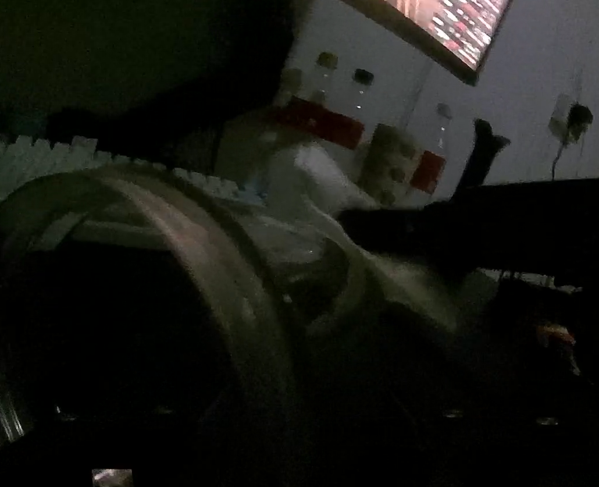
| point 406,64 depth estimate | 718 mm |
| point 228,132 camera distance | 617 mm |
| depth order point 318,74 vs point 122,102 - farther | Point 318,74 |
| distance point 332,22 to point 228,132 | 241 mm |
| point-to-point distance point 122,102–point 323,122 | 285 mm |
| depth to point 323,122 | 622 mm |
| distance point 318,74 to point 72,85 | 347 mm |
